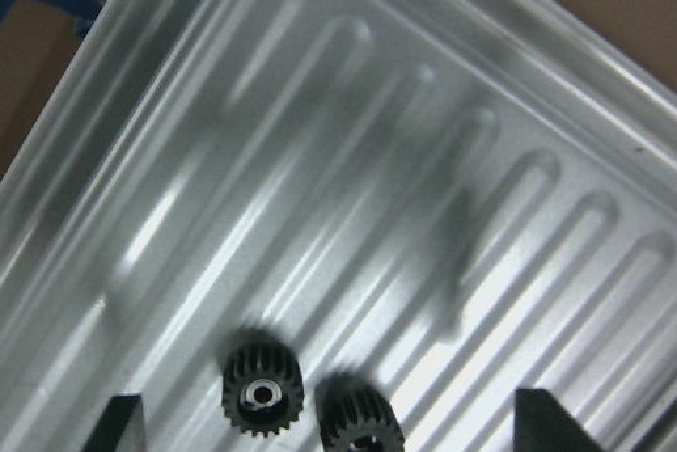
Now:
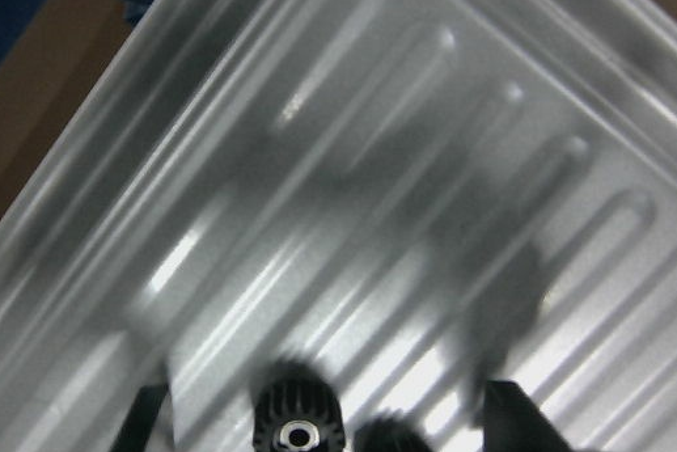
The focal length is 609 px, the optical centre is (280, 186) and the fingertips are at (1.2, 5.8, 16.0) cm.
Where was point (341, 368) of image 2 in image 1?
[297, 331]
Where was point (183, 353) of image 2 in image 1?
[154, 329]
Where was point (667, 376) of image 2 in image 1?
[586, 314]
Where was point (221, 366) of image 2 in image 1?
[190, 337]
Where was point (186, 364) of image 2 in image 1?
[158, 340]
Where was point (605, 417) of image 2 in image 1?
[535, 354]
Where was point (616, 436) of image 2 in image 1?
[546, 372]
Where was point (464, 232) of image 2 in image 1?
[395, 199]
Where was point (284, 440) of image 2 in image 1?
[250, 398]
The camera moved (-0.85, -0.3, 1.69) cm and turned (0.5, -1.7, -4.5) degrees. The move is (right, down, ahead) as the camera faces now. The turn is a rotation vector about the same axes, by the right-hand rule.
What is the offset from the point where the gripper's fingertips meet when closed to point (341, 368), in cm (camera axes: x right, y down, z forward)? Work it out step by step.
Same point in image 1: (297, 331)
Lens distortion: small
Corrected for the turn = (297, 331) rotated by (-0.5, 1.7, 4.5) degrees = (303, 338)
Parallax in x = 303 − 341 = -38 px
Pixels from centre = 303 − 280 = 23 px
Depth = (focal length × move right − pixels from centre × move ahead) / parallax = (609 × (-0.85) − 23 × 1.69) / (-38) = (-517.65 − 38.87) / (-38) = -556.52 / (-38) = 14.6 cm
Right of the camera = (x − centre x) × depth / focal length = (341 − 280) × 14.6 / 609 = 1.5 cm
Down from the camera = (y − centre y) × depth / focal length = (368 − 186) × 14.6 / 609 = 4.4 cm
Offset = (right, down, depth) − fingertips = (1.5, 4.4, 14.6) − (1.2, 5.8, 16.0) = (0.3, -1.4, -1.4) cm
If I closed now, would that point be between the fingertips? maybe
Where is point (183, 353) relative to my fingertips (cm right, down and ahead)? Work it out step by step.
Same point in image 1: (154, 329)
Lens distortion: small
Corrected for the turn = (154, 329) rotated by (-0.5, 1.7, 4.5) degrees = (162, 324)
Parallax in y = 324 − 353 = -29 px
Pixels from centre = 324 − 186 = 138 px
Depth = (focal length × move down − pixels from centre × move ahead) / parallax = (609 × (-0.3) − 138 × 1.69) / (-29) = (-182.7 − 233.22) / (-29) = -415.92 / (-29) = 14.3 cm
Right of the camera = (x − centre x) × depth / focal length = (183 − 280) × 14.3 / 609 = -2.3 cm
Down from the camera = (y − centre y) × depth / focal length = (353 − 186) × 14.3 / 609 = 3.9 cm
Offset = (right, down, depth) − fingertips = (-2.3, 3.9, 14.3) − (1.2, 5.8, 16.0) = (-3.5, -1.9, -1.7) cm
If I closed now, would that point be between the fingertips? no
